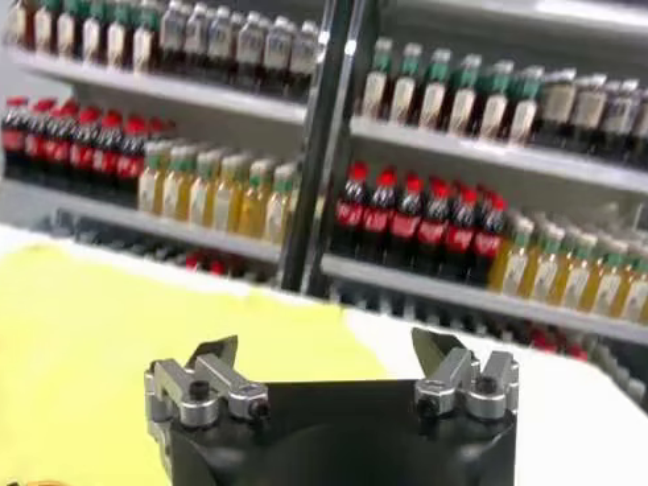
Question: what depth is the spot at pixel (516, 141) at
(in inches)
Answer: Approx. 30.9 in

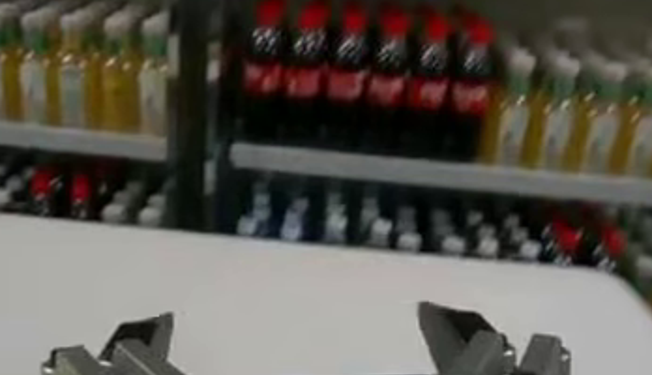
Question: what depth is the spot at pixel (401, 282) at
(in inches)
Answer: Approx. 22.0 in

